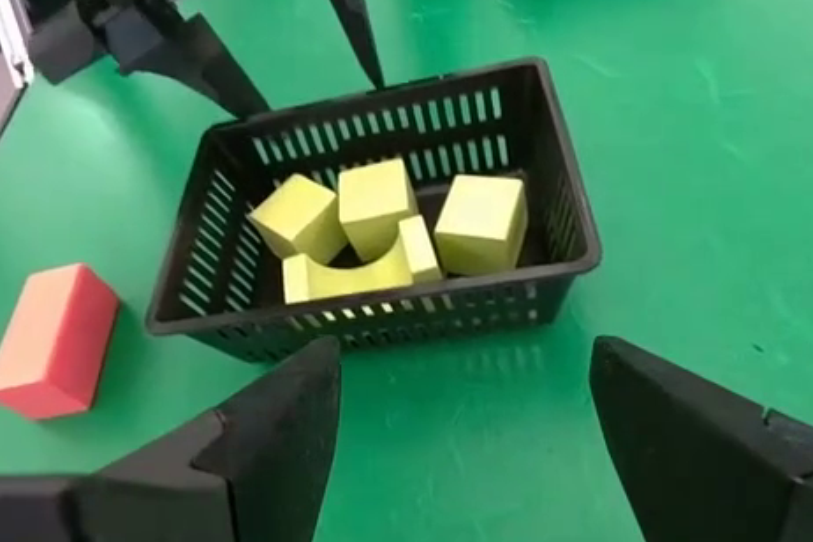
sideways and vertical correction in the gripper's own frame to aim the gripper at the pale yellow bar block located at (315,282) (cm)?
4.9 centimeters to the left, 3.0 centimeters down.

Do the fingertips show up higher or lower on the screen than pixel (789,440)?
Higher.

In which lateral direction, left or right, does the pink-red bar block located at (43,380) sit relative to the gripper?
Left.

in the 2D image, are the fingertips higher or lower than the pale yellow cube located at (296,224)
Lower.

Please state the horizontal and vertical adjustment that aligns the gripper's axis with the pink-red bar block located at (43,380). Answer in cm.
15.6 centimeters to the left, 6.6 centimeters down.

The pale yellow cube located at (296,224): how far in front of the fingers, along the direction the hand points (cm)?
13.3 centimeters.

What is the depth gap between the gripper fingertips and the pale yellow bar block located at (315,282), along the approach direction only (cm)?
11.0 centimeters.

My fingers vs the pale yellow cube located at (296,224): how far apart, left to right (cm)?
5.9 centimeters to the left.

